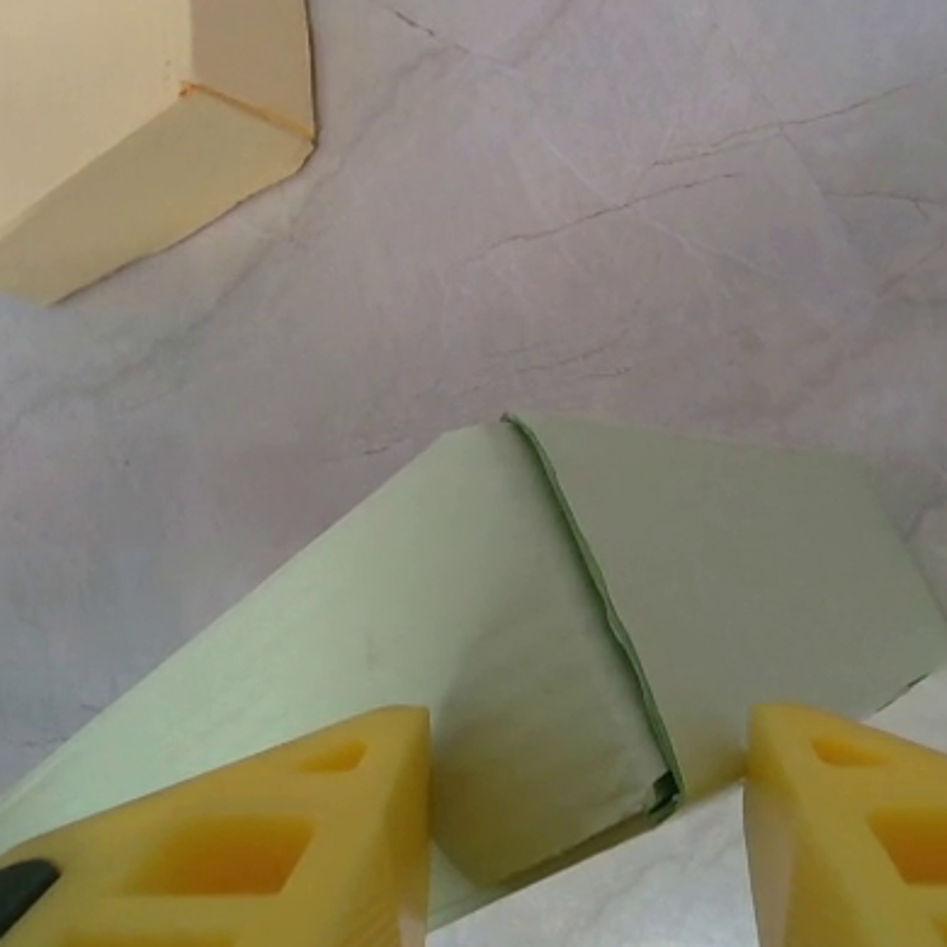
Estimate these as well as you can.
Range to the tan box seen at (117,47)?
257 mm
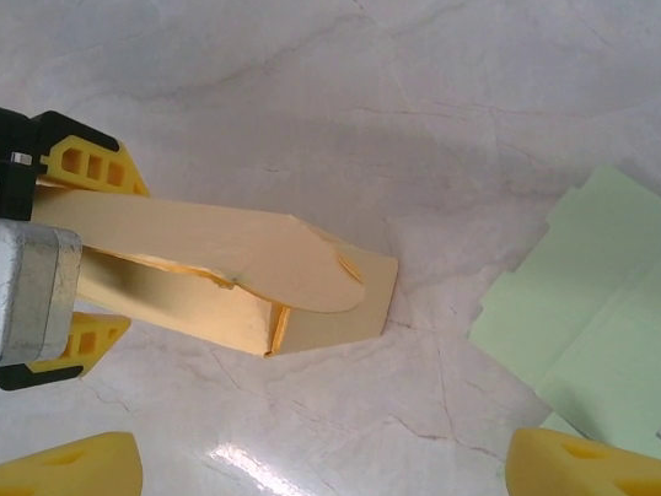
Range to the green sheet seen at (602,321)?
206 mm
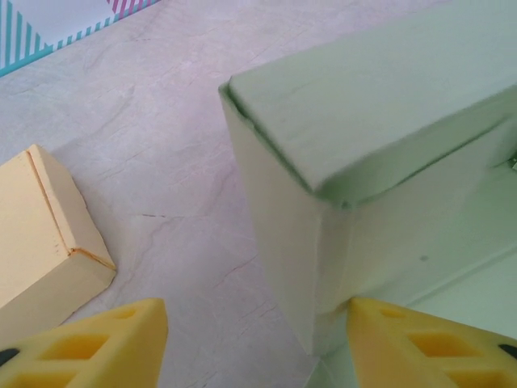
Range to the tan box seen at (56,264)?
172 mm
